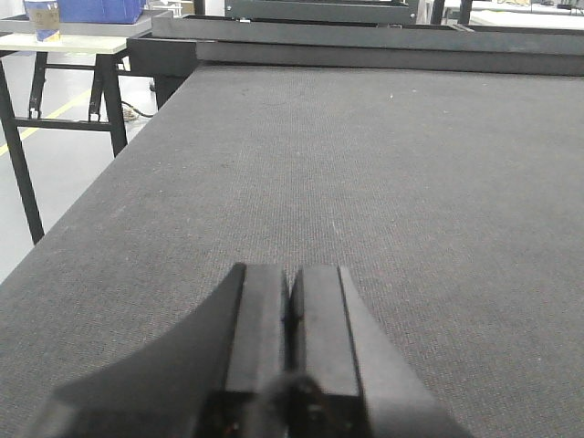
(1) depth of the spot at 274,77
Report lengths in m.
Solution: 1.160 m
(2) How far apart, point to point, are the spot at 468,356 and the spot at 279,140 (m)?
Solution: 0.372 m
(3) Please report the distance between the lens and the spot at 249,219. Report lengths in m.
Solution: 0.388 m
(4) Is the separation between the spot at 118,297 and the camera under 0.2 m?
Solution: nope
